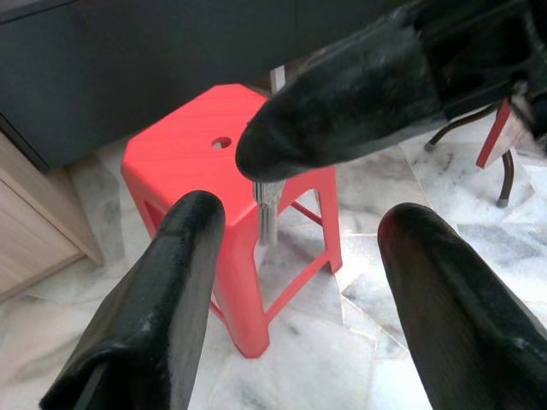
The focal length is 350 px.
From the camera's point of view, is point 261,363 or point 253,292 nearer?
point 253,292

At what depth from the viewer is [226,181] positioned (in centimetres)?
52.6

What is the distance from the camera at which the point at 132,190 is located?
58.6cm

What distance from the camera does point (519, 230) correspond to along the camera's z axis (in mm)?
914

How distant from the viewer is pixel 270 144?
0.345 feet

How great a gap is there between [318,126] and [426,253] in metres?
0.04

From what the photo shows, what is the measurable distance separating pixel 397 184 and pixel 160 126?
28.15 inches

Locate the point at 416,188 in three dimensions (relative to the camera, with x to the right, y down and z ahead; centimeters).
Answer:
(41.3, -4.4, 102.7)

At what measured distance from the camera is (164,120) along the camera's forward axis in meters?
0.63

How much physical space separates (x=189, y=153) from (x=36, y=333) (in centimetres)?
68.9

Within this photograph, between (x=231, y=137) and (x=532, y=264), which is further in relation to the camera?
(x=532, y=264)

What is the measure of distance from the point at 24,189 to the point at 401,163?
0.99 m

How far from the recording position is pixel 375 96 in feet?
0.27

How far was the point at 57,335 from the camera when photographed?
0.86m

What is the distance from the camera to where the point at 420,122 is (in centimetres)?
8.2

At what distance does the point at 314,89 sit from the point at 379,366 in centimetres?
79.4

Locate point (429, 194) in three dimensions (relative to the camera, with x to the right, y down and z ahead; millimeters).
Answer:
(443, -26, 1009)

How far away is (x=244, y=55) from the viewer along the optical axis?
96.1cm

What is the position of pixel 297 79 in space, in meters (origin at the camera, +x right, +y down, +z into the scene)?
(0.005, -0.034, 0.095)

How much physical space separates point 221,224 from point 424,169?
107.1 centimetres

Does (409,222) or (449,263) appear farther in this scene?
(409,222)

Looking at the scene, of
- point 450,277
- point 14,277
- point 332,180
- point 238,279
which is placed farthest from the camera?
point 14,277

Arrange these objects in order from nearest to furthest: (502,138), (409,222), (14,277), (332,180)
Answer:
1. (409,222)
2. (332,180)
3. (502,138)
4. (14,277)
